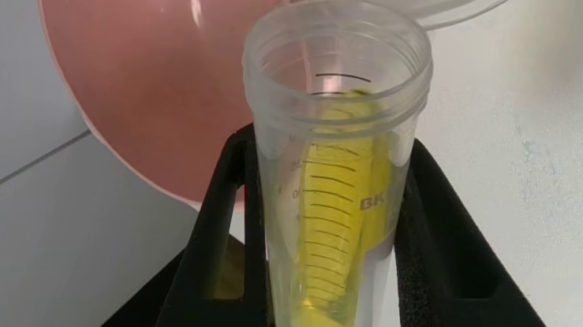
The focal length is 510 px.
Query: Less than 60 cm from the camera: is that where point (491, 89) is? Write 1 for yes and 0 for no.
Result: 1
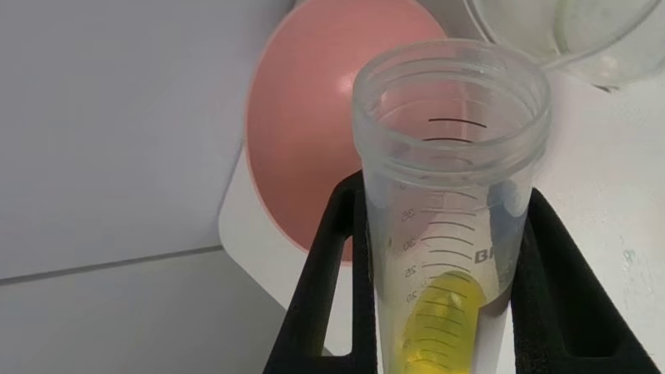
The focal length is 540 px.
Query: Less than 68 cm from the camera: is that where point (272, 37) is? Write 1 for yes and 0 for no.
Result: 1
